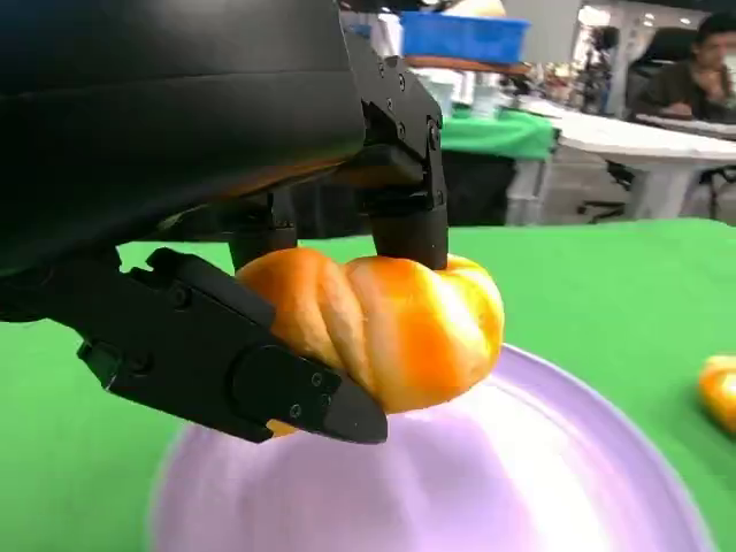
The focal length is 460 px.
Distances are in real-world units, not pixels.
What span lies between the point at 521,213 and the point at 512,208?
0.03m

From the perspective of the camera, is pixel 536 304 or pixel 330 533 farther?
pixel 536 304

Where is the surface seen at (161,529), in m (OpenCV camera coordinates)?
(-0.072, 0.085, 0.151)

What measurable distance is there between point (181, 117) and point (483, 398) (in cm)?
22.3

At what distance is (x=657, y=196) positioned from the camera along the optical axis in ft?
3.34

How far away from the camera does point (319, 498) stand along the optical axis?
188 millimetres

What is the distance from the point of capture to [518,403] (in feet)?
0.79

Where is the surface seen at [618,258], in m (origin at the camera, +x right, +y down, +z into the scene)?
(0.263, -0.021, 0.486)

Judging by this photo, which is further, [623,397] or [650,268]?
[650,268]

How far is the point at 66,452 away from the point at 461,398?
19.5 centimetres

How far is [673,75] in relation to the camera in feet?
7.79

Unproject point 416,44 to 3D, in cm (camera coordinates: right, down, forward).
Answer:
(7.7, -42.7, 81.9)

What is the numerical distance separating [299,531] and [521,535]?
0.09 metres

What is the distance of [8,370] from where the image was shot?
25.6 centimetres

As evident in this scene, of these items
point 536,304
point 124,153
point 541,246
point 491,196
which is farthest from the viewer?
point 491,196

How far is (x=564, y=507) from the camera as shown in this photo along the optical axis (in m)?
0.19

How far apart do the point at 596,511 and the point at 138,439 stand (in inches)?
8.20

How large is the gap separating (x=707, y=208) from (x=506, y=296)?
3.16m

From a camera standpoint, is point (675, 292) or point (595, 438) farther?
point (675, 292)

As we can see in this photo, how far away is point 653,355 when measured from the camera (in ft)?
1.01

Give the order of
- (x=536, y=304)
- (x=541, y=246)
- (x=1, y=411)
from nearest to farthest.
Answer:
1. (x=1, y=411)
2. (x=536, y=304)
3. (x=541, y=246)

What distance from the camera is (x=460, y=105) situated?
0.87m

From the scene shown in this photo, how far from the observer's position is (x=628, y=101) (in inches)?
104.29
